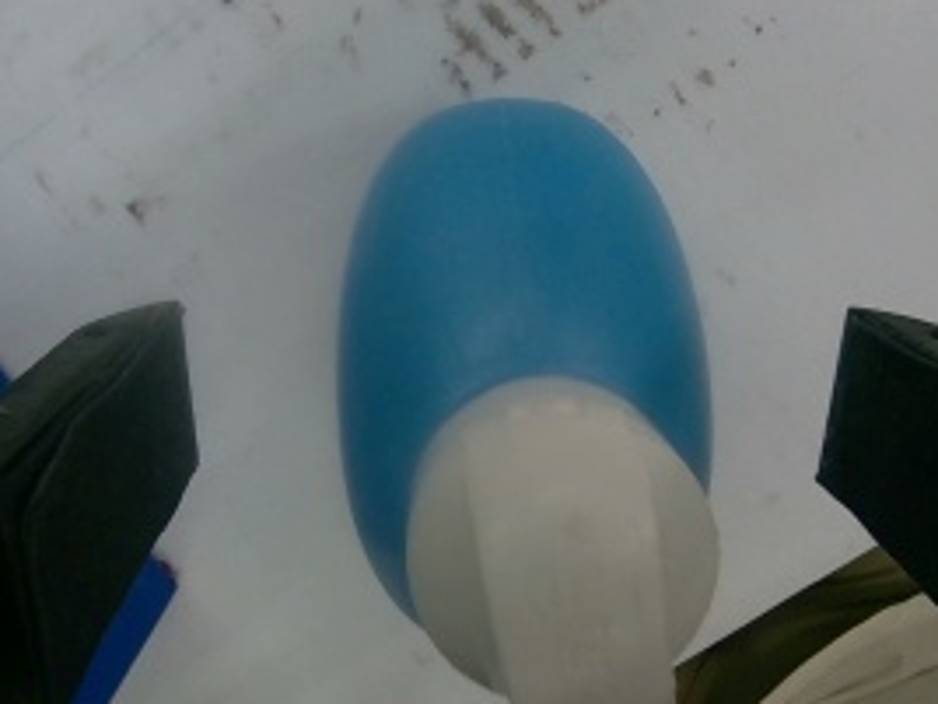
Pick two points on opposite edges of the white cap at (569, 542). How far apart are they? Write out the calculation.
True size ≈ 3.1 cm
Edges: (411, 542), (715, 542)
Apparent size = 715 - 411 = 304 px
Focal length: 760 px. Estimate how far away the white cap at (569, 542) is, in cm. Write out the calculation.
Distance = focal length × true size / apparent size = 760 × 3.1 / 304 = 7.8 cm
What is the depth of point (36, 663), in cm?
6.5
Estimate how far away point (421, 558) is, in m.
0.08
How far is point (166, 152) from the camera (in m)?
0.25
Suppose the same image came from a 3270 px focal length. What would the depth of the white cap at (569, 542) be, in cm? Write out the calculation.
Distance = focal length × true size / apparent size = 3270 × 3.1 / 304 = 33.3 cm
